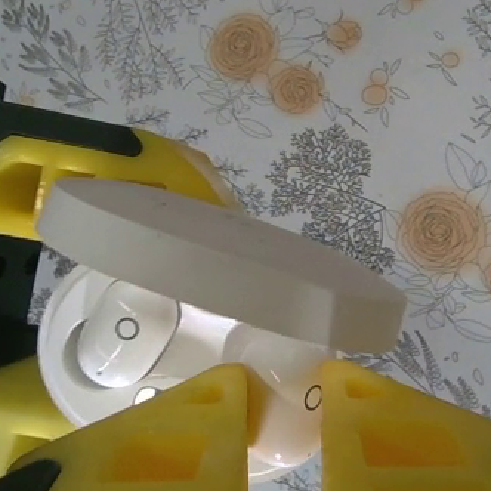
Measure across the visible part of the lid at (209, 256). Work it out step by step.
Actual span ≈ 5.5 cm
Edges: (46, 202), (401, 320)
Span in pixels = √((401 - 46)² + (320 - 202)²) = 374 px
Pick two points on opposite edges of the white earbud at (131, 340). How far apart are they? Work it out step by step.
Actual span ≈ 1.5 cm
Edges: (86, 322), (163, 353)
Span in pixels = √((163 - 86)² + (353 - 322)²) = 83 px
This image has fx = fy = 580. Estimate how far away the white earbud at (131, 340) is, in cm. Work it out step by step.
Distance = focal length × actual span / span in pixels = 580 × 1.5 / 83 = 10.5 cm
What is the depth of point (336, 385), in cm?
8.2
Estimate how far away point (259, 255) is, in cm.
7.9
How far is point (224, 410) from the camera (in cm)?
7.4
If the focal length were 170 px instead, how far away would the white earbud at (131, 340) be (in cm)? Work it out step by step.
Distance = focal length × actual span / span in pixels = 170 × 1.5 / 83 = 3.1 cm
